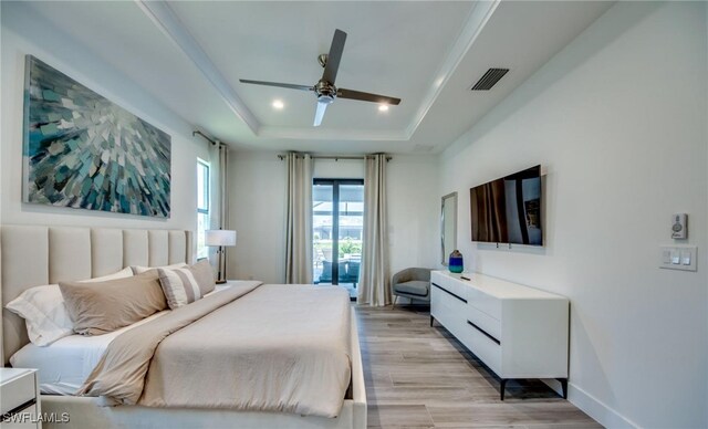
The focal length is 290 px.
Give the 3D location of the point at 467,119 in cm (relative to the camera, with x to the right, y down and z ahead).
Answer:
(144, -120, 373)

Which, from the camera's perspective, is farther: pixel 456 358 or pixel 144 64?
pixel 456 358

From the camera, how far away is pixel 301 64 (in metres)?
2.76

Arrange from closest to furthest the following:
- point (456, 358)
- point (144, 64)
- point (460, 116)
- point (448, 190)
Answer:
point (144, 64) < point (456, 358) < point (460, 116) < point (448, 190)

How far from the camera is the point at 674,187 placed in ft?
5.11

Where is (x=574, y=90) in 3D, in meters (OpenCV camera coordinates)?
(1.67, -0.94, 2.22)

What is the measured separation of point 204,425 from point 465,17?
313cm

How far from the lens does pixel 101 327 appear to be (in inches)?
71.0

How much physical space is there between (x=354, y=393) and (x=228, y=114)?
3270 mm

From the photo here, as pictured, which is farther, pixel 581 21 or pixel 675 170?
pixel 581 21

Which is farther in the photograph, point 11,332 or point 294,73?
point 294,73

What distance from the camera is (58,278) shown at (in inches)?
76.3

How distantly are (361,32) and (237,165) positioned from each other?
3.69 metres

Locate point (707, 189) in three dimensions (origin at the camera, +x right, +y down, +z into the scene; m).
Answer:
(1.70, -0.12, 1.42)

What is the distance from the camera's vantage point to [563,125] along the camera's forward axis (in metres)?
2.33

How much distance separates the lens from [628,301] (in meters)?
1.78

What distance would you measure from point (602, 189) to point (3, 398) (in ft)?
11.2

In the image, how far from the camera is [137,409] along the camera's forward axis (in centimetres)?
162

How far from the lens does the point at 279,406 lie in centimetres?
158

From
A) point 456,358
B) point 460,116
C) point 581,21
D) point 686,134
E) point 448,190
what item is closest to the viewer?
point 686,134

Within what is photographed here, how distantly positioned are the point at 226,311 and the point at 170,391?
72cm

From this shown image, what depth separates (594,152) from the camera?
2043 mm

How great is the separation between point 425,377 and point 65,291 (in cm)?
270
